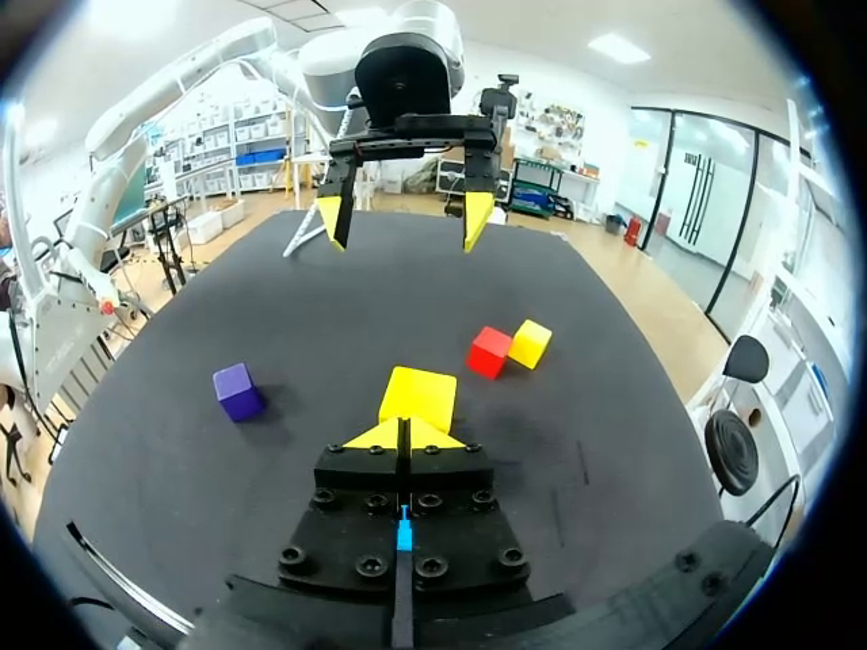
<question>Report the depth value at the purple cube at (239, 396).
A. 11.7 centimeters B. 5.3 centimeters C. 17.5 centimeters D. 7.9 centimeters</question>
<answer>C</answer>
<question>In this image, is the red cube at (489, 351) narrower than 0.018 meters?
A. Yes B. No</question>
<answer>B</answer>
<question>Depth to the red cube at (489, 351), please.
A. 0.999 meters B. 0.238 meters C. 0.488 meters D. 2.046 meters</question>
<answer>B</answer>
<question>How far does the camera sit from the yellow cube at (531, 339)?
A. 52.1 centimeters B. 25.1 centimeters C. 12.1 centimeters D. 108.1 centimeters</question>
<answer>B</answer>
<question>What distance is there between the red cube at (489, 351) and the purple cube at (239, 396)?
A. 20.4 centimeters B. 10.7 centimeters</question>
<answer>A</answer>
